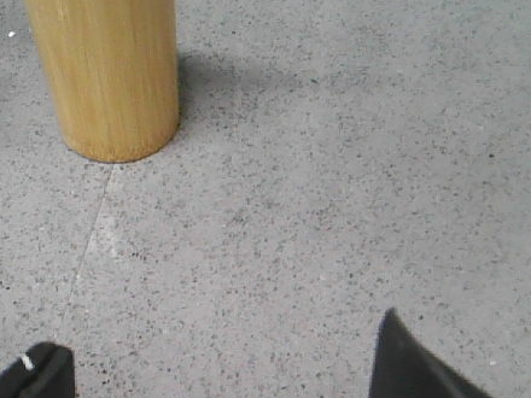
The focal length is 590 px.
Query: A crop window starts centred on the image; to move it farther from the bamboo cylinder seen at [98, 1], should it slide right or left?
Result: right
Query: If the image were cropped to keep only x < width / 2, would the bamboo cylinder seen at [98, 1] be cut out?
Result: no
